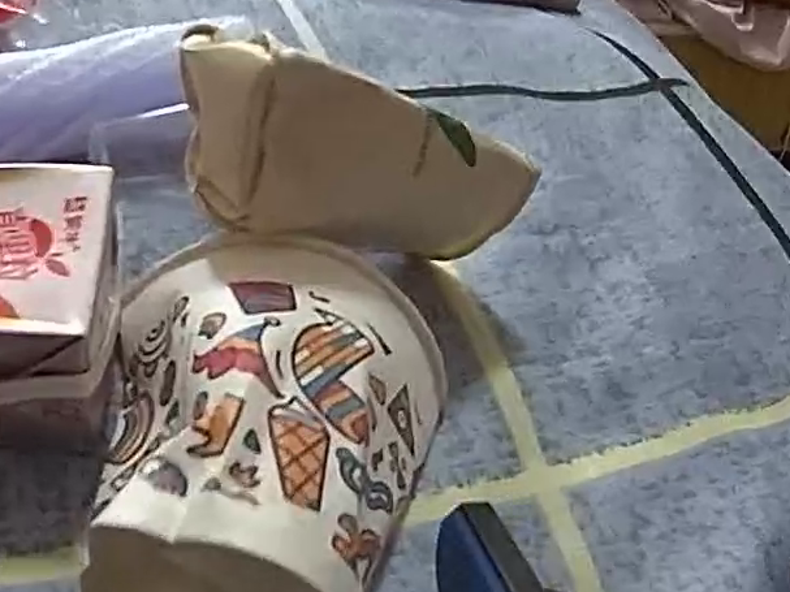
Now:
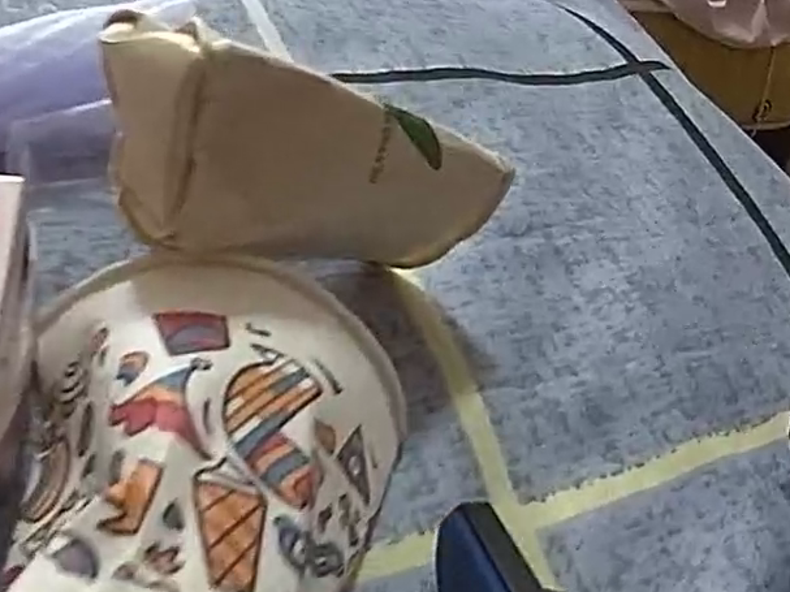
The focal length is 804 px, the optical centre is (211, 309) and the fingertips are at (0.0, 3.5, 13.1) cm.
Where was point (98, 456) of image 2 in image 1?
[181, 401]
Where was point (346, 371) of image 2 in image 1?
[395, 337]
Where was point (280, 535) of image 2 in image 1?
[341, 463]
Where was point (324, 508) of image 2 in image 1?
[377, 450]
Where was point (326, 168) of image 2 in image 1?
[375, 164]
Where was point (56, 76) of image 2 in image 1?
[128, 86]
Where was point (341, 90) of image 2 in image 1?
[390, 96]
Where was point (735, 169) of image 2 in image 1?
[750, 178]
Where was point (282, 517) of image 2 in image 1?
[343, 449]
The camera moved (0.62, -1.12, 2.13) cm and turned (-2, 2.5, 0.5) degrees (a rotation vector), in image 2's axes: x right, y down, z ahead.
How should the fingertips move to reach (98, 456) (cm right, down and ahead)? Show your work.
Match in image 1: (181, 401)
Lens distortion: small
With the camera's turn undone = (181, 401) rotated by (2, -2.5, -0.5) degrees = (147, 373)
Parallax in y = 373 - 456 = -83 px
Pixels from centre = 373 - 309 = 64 px
Depth = (focal length * move down - pixels from centre * move ahead) / parallax = (804 * (-1.12) - 64 * 2.13) / (-83) = (-900.48 - 136.32) / (-83) = -1036.8 / (-83) = 12.5 cm
Right of the camera = (x - centre x) * depth / focal length = (98 - 211) * 12.5 / 804 = -1.8 cm
Down from the camera = (y - centre y) * depth / focal length = (456 - 309) * 12.5 / 804 = 2.3 cm
From the fingertips = (right, down, depth) - fingertips = (-1.8, 2.3, 12.5) - (0.0, 3.5, 13.1) = (-1.8, -1.2, -0.6) cm
Is that point where the fingertips would close? maybe
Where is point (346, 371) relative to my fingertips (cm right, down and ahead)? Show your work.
Match in image 1: (395, 337)
Lens distortion: small
With the camera's turn undone = (395, 337) rotated by (2, -2.5, -0.5) degrees = (358, 307)
Parallax in y = 307 - 371 = -64 px
Pixels from centre = 307 - 309 = -2 px
Depth = (focal length * move down - pixels from centre * move ahead) / parallax = (804 * (-1.12) - (-2) * 2.13) / (-64) = (-900.48 - (-4.26)) / (-64) = -896.22 / (-64) = 14.0 cm
Right of the camera = (x - centre x) * depth / focal length = (346 - 211) * 14.0 / 804 = 2.4 cm
Down from the camera = (y - centre y) * depth / focal length = (371 - 309) * 14.0 / 804 = 1.1 cm
From the fingertips = (right, down, depth) - fingertips = (2.4, 1.1, 14.0) - (0.0, 3.5, 13.1) = (2.4, -2.4, 0.9) cm
Is that point where the fingertips would close? no
